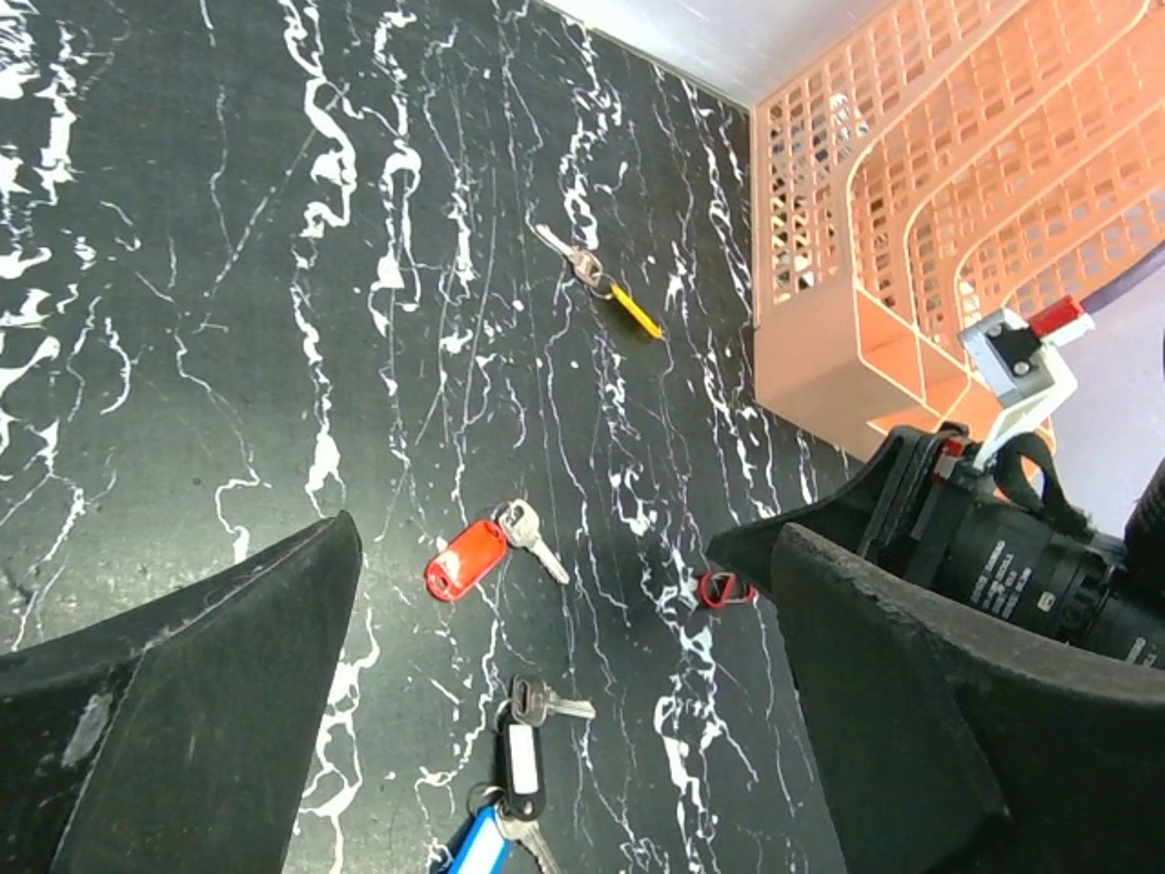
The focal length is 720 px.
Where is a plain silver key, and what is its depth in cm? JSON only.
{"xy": [519, 519], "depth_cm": 37.4}
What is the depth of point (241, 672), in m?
0.097
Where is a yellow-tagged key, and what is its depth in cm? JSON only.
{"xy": [621, 295], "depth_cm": 46.2}
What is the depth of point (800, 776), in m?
0.452
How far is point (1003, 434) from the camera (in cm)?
29.7
